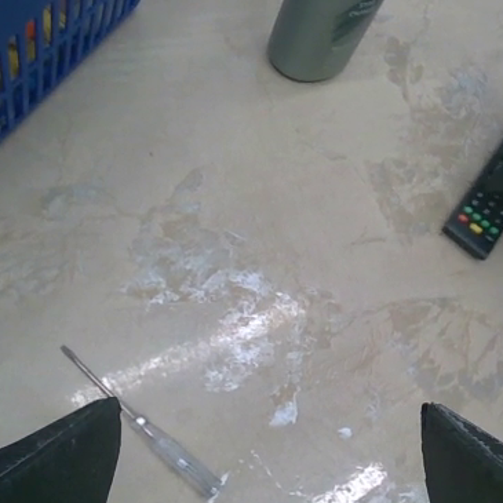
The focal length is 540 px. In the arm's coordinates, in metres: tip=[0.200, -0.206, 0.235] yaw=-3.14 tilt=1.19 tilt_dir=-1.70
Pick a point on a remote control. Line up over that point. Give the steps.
Remote control: at (480, 217)
Where the gripper would land: (174, 467)
Offset right in the image ≈ 0.249 m
Offset up in the image ≈ 0.221 m
Image right, in the arm's axes = (cos(yaw), sin(yaw)) = (cos(-3.14), sin(-3.14)) = (-1.000, -0.002)
Image up, in the arm's axes = (-sin(yaw), cos(yaw)) = (0.002, -1.000)
Move = offset right × image right + offset up × image up = 0.249 × (-1.000, -0.002) + 0.221 × (0.002, -1.000) = (-0.249, -0.221) m
New position = tip + move = (0.200, -0.206) + (-0.249, -0.221) = (-0.049, -0.427) m
Distance to move = √((-0.249)² + (-0.221)²) = 0.333 m
Lined up to begin with (within 0.02 m)? 0.333 ≥ 0.02, so no
